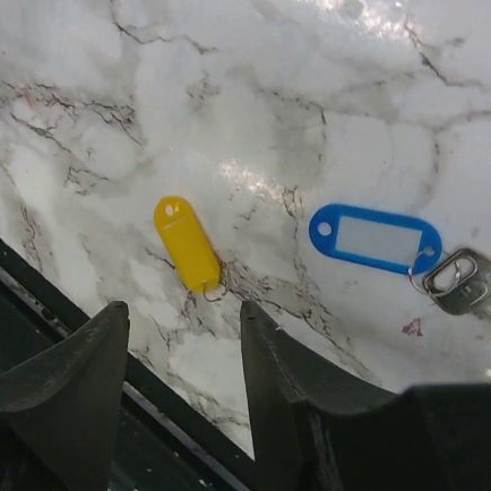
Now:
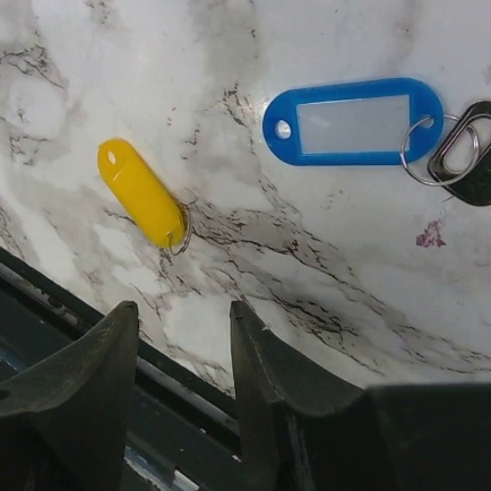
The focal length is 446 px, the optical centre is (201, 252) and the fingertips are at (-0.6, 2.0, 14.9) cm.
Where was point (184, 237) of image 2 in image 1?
[219, 289]
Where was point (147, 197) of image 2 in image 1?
[193, 249]
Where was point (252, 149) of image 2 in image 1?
[295, 236]
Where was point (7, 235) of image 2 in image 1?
[31, 247]
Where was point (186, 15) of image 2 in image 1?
[270, 128]
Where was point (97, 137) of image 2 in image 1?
[161, 191]
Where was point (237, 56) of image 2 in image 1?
[302, 168]
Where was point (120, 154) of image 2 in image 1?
[178, 210]
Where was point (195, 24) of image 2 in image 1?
[275, 136]
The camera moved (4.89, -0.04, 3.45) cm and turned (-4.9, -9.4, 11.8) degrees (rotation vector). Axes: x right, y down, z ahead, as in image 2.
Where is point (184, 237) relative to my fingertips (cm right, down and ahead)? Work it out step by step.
Same point in image 1: (219, 289)
Lens distortion: small
With the camera's turn undone = (219, 289) rotated by (4.9, 9.4, -11.8) degrees = (296, 239)
Shift in x = 296 - 184 = 112 px
Pixels from centre = 296 - 201 = 95 px
Depth = (focal length · move right - pixels from centre · move ahead) / shift = (446 · 4.89 - 95 · 3.45) / 112 = (2180.94 - 327.75) / 112 = 1853.19 / 112 = 16.5 cm
Right of the camera = (x - centre x) · depth / focal length = (184 - 201) · 16.5 / 446 = -0.6 cm
Down from the camera = (y - centre y) · depth / focal length = (237 - 252) · 16.5 / 446 = -0.6 cm
Offset = (right, down, depth) - fingertips = (-0.6, -0.6, 16.5) - (-0.6, 2.0, 14.9) = (0.0, -2.6, 1.6) cm
Would the fingertips close on that exact spot? no
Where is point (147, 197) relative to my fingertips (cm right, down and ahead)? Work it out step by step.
Same point in image 1: (193, 249)
Lens distortion: small
With the camera's turn undone = (193, 249) rotated by (4.9, 9.4, -11.8) degrees = (262, 205)
Shift in x = 262 - 147 = 115 px
Pixels from centre = 262 - 201 = 61 px
Depth = (focal length · move right - pixels from centre · move ahead) / shift = (446 · 4.89 - 61 · 3.45) / 115 = (2180.94 - 210.45) / 115 = 1970.49 / 115 = 17.1 cm
Right of the camera = (x - centre x) · depth / focal length = (147 - 201) · 17.1 / 446 = -2.1 cm
Down from the camera = (y - centre y) · depth / focal length = (197 - 252) · 17.1 / 446 = -2.1 cm
Offset = (right, down, depth) - fingertips = (-2.1, -2.1, 17.1) - (-0.6, 2.0, 14.9) = (-1.5, -4.1, 2.2) cm
Would the fingertips close on that exact spot? no
